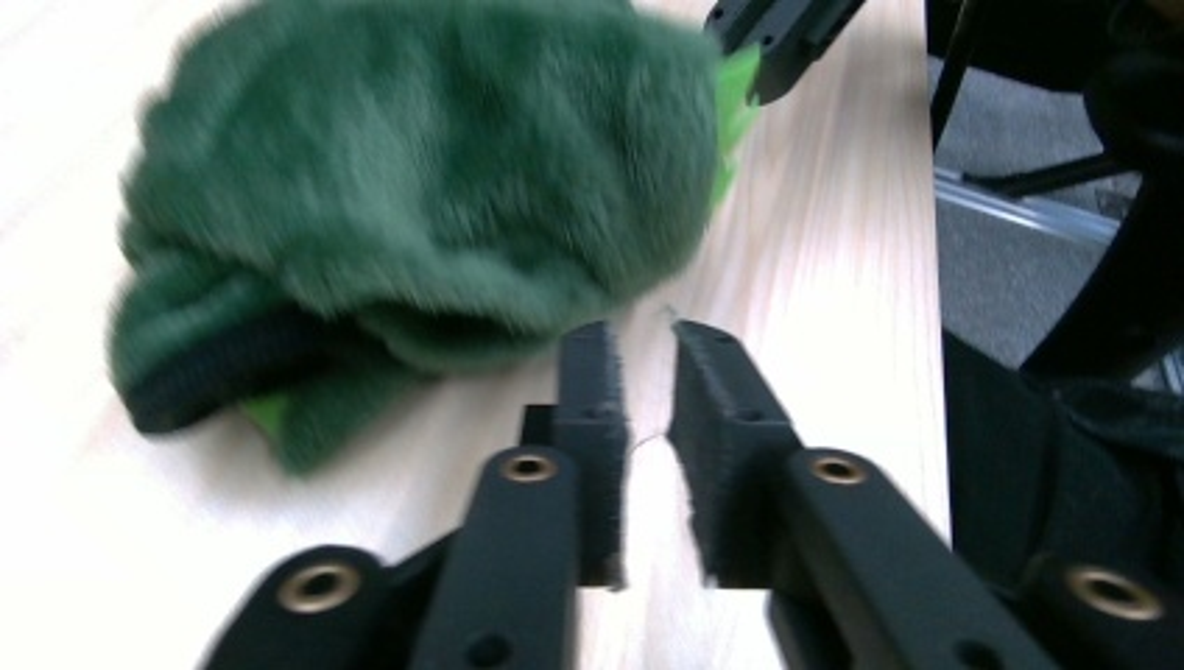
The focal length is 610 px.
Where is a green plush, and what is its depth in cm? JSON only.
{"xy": [425, 168], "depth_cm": 13.8}
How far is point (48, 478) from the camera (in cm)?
14.5
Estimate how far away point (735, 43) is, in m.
0.182
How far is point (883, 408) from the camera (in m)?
0.188
